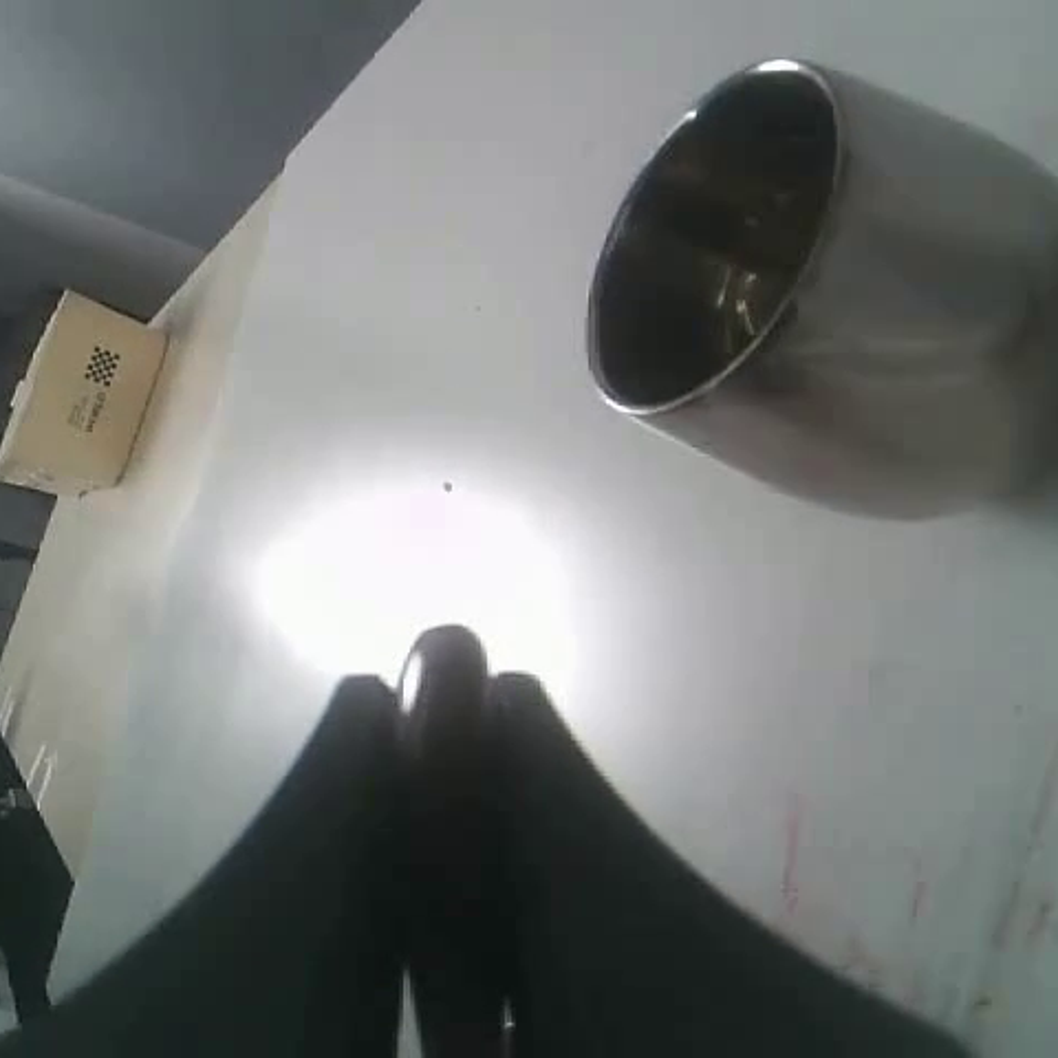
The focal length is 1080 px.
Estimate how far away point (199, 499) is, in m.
0.938
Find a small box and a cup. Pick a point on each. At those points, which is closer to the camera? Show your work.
Small box: at (84, 400), depth ≈ 148.4 cm
Cup: at (851, 289), depth ≈ 17.7 cm
Depths: 17.7 < 148.4
Answer: cup
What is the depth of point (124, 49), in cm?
142.8
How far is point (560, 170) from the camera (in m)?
0.478
